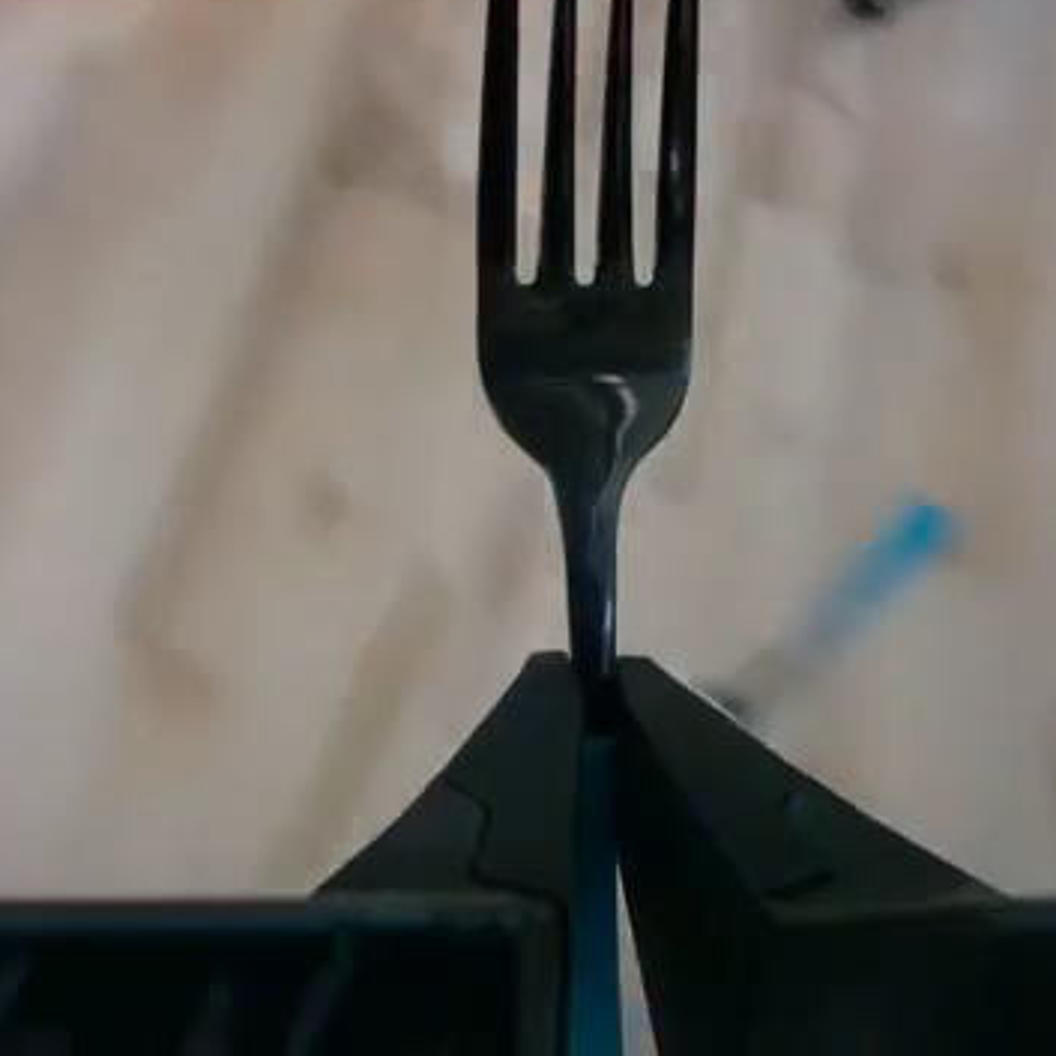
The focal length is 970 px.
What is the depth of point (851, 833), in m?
0.066
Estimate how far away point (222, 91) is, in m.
0.388
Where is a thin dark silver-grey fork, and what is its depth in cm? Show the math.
Position in the image: (578, 339)
Opposite edges: (480, 333), (689, 337)
Apparent span = sqrt((689 - 480)**2 + (337 - 333)**2) = 209 px
True span ~ 2.3 cm
Distance from the camera = focal length * true span / apparent span = 970 * 2.3 / 209 = 10.7 cm
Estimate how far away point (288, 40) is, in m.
0.404
